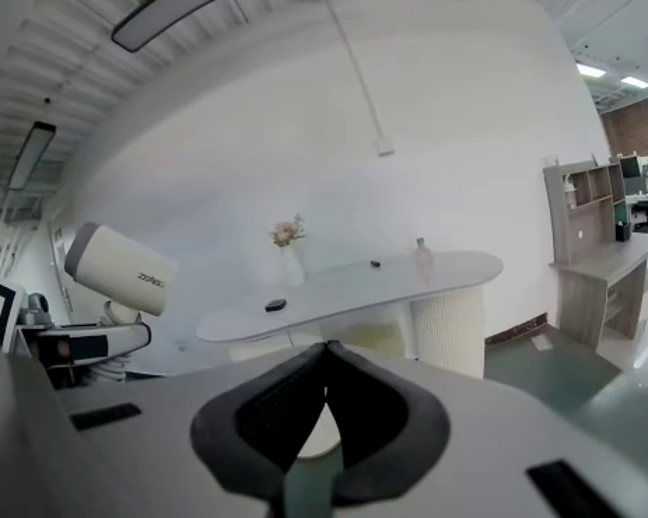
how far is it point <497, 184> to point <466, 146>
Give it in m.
Around 0.280 m.
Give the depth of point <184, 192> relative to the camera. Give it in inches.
About 46.4 in.
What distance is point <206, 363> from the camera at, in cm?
Estimated at 139.1 cm.
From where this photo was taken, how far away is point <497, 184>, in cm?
Roughly 93.2 cm from the viewpoint.
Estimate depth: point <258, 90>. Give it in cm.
About 100.1 cm.
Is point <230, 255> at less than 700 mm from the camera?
No
